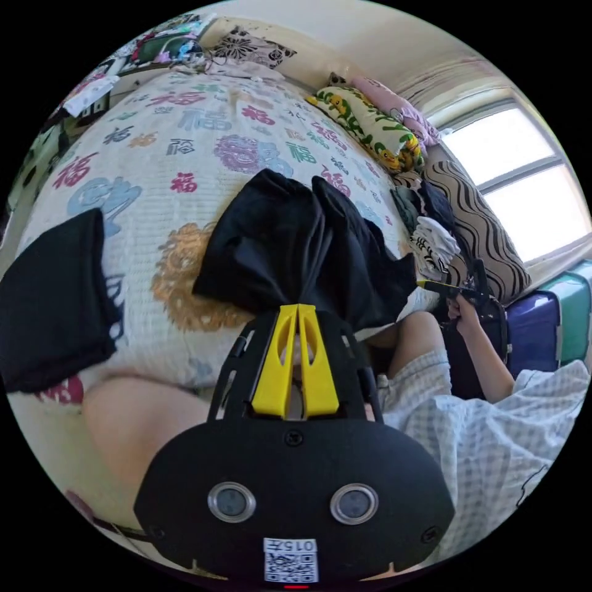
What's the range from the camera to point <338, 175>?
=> About 0.562 metres from the camera.
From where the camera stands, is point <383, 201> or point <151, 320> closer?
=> That's point <151, 320>.
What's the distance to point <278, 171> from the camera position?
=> That's 0.394 metres.
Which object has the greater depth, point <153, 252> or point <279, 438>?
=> I think point <153, 252>.
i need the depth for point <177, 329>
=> That's 0.210 metres.
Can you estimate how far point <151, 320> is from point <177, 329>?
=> Estimated: 0.042 metres.
